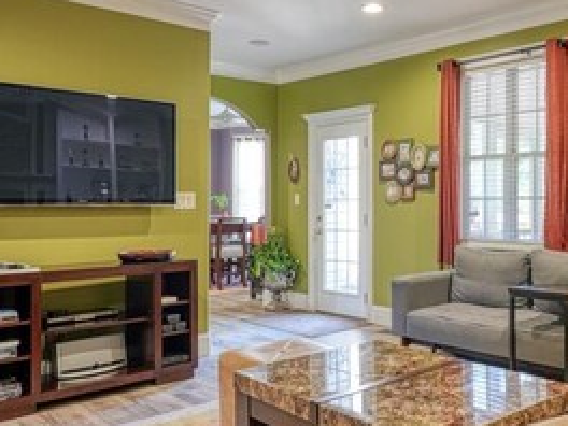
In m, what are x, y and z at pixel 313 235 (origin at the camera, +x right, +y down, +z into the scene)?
(0.36, 0.25, 7.19)

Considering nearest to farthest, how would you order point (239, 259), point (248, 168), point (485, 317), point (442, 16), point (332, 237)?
point (485, 317) < point (442, 16) < point (332, 237) < point (239, 259) < point (248, 168)

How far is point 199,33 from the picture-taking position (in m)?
5.35

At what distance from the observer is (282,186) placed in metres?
7.64

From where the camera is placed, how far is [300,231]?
24.3ft

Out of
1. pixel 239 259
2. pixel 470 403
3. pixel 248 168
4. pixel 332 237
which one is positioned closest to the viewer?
pixel 470 403

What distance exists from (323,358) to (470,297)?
82.0 inches

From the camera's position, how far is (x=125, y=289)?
16.2 feet

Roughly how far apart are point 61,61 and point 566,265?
371 centimetres

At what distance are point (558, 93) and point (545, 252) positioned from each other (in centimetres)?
120

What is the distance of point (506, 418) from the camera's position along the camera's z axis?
2.08 meters

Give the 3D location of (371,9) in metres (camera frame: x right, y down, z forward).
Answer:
(0.70, -1.61, 5.06)

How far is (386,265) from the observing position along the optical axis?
6.25 meters

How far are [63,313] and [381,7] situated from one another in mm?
3158

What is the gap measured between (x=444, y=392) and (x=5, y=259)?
3.25m

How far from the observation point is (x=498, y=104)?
5.16 meters

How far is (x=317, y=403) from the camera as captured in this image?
7.68 feet

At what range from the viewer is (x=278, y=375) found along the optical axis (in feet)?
8.94

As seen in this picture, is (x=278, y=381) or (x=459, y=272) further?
(x=459, y=272)

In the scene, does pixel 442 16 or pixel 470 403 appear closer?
pixel 470 403

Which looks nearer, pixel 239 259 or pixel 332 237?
pixel 332 237

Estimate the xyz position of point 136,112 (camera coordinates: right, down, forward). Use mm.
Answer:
(-1019, -729, 4986)

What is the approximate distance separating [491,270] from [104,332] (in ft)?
8.86
